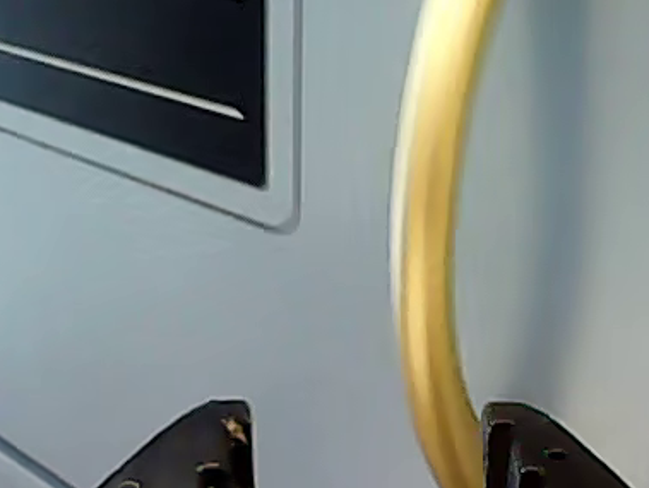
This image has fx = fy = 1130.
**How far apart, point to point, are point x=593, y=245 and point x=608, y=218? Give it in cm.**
approx 0.7 cm

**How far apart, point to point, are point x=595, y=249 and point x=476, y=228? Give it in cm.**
approx 2.9 cm

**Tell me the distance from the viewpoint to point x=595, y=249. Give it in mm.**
Depth: 209 mm.

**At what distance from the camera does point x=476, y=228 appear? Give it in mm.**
Somewhere near 229 mm.

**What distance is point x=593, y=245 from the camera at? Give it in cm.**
Around 20.9 cm.

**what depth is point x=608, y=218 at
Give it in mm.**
205 mm.

